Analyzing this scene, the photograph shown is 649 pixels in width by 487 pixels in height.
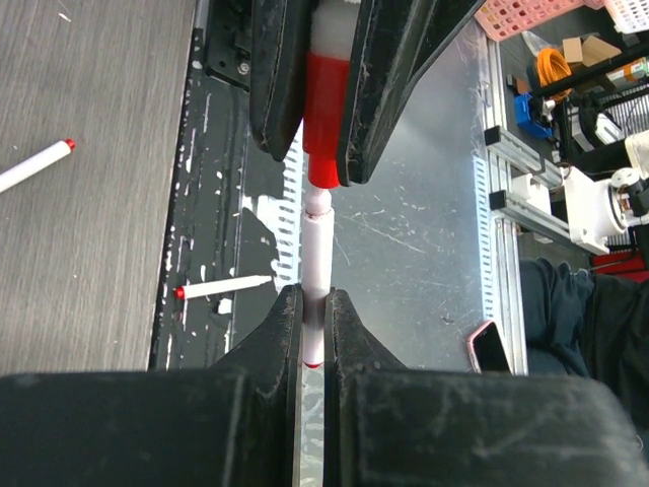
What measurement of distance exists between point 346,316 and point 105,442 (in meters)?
0.084

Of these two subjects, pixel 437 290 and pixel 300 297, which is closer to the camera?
pixel 300 297

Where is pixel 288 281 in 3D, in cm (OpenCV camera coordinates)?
(-3.4, 3.6, 41.0)

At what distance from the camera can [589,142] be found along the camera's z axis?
11.307 ft

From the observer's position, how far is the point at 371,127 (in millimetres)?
78

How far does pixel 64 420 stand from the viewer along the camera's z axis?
32 millimetres

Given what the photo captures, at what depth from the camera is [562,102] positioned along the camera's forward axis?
11.173 feet

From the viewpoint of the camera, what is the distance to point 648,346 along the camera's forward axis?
86.6 centimetres

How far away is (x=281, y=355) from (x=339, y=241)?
0.378 m

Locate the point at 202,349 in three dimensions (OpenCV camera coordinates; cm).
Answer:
(-9.7, 8.4, 34.3)

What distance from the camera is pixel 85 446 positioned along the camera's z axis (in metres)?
0.031

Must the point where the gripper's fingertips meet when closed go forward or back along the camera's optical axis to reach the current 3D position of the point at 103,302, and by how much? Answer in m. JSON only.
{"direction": "forward", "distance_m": 0.153}

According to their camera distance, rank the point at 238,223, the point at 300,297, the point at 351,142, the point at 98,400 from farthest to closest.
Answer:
the point at 238,223, the point at 300,297, the point at 351,142, the point at 98,400

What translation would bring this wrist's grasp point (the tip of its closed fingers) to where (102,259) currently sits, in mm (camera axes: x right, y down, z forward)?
(-152, -8, 158)

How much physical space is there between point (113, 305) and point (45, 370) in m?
0.057

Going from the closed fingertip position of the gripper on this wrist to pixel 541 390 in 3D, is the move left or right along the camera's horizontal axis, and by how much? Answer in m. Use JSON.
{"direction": "right", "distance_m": 0.022}

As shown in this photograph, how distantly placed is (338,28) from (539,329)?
3.246 ft

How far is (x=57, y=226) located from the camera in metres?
0.291

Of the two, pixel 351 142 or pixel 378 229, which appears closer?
pixel 351 142

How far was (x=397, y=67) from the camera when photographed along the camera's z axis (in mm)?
74

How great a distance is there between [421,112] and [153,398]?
24.95 inches

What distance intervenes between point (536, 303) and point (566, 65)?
332.4cm

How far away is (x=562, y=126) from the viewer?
3386 millimetres

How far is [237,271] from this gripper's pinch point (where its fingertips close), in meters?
0.236

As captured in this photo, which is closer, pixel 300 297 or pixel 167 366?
pixel 300 297

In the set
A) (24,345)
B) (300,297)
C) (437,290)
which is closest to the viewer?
(300,297)

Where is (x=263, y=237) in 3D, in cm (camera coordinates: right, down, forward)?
(-5.6, -0.5, 39.7)
